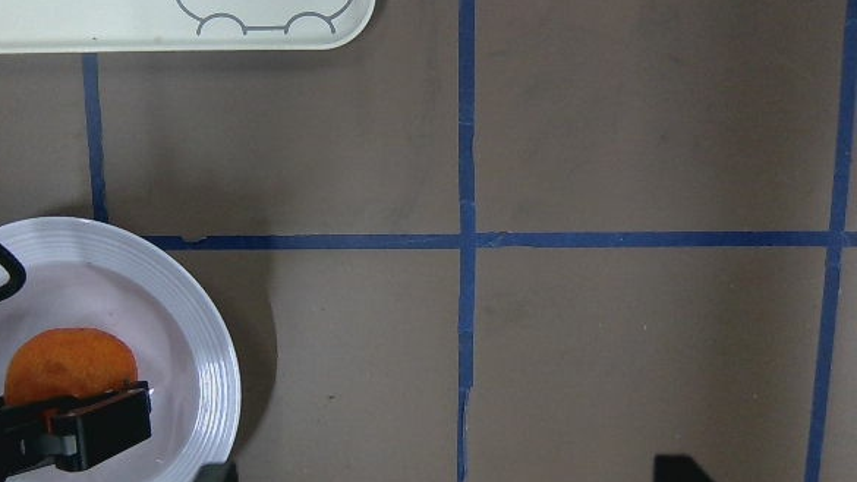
[request] Laying a cloth over one half of the frame, left or right, which half leaves the part of the round plate @ x=97, y=276 covered?
[reply] left
[request] Say someone nudges the round plate @ x=97, y=276 straight toward the middle of the picture. Would it slide right or left?
[reply] right
[request] If the camera image were accidentally flipped horizontally twice, which side of the gripper would the orange @ x=63, y=361 be on, left or right?
[reply] left
